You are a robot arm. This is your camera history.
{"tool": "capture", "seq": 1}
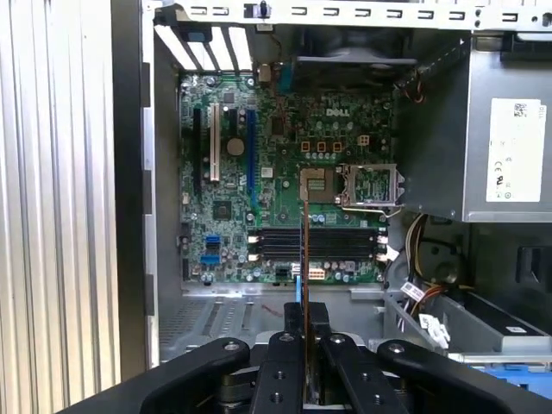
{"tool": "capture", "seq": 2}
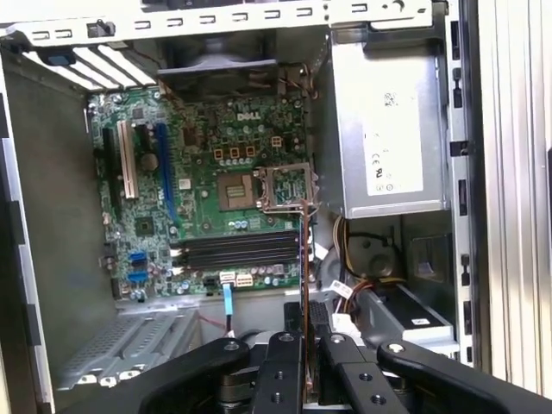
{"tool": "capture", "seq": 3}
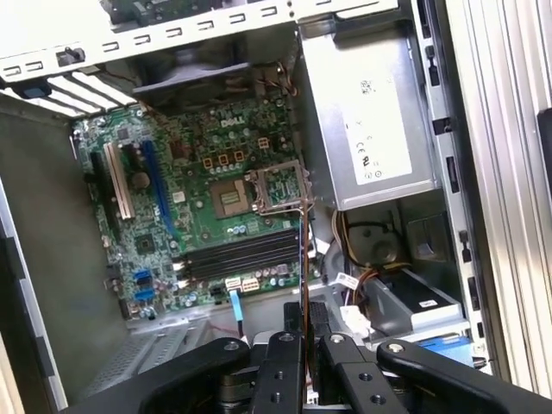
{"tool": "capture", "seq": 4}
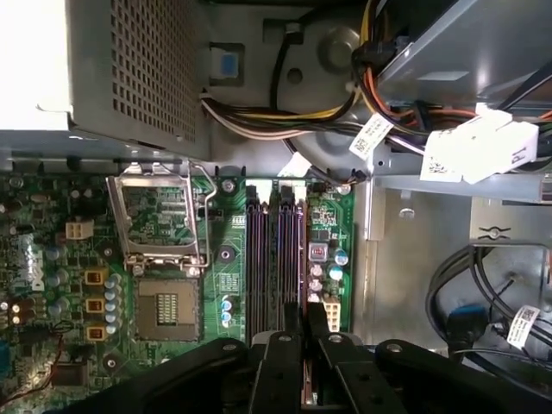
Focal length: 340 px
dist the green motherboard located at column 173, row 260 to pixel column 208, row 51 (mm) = 130
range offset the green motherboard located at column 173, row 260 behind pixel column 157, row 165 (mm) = 29
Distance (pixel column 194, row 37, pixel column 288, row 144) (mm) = 79
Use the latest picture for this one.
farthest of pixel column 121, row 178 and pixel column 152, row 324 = pixel column 152, row 324
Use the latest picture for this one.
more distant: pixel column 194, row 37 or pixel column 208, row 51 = pixel column 208, row 51
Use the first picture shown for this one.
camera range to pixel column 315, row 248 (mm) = 400
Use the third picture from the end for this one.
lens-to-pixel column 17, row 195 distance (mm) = 241
